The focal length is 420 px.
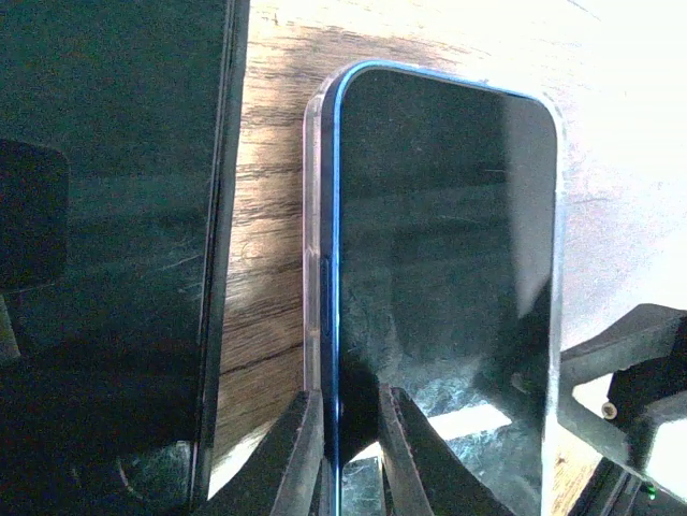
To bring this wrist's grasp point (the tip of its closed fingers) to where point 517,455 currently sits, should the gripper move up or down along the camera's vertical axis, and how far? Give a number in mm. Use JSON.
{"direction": "down", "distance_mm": 22}

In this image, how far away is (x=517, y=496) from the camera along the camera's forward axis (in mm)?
123

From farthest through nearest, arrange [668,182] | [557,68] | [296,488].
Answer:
[668,182] → [557,68] → [296,488]

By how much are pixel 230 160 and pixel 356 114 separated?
0.097 feet

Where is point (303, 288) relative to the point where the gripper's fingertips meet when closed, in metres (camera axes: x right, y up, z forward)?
(-0.012, 0.028, 0.009)

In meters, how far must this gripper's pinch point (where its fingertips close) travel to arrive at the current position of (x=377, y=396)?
0.007

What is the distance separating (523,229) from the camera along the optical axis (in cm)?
11.9

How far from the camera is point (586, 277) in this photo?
25.7cm

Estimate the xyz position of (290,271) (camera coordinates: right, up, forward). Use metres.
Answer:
(-0.014, -0.002, 0.102)

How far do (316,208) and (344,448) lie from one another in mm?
52

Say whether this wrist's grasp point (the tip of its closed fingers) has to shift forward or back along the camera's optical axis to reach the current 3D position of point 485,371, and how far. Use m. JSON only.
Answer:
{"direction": "forward", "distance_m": 0.019}

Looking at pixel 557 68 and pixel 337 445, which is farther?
pixel 557 68

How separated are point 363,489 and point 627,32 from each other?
337 mm

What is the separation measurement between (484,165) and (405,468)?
79 mm

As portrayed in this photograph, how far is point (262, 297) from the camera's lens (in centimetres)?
9.7

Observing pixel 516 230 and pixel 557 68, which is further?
pixel 557 68

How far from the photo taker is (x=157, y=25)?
0.07 metres

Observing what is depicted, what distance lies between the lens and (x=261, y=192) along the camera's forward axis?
0.10m

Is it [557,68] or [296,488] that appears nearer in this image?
[296,488]

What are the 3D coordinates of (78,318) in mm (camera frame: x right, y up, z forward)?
(-40, -8, 62)

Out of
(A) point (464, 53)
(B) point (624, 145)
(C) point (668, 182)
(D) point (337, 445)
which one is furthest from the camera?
(C) point (668, 182)

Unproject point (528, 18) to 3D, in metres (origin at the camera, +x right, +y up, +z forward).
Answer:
(0.078, 0.105, 0.180)

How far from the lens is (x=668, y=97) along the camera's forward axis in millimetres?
385

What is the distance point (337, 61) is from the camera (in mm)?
108

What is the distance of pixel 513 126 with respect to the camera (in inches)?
4.53
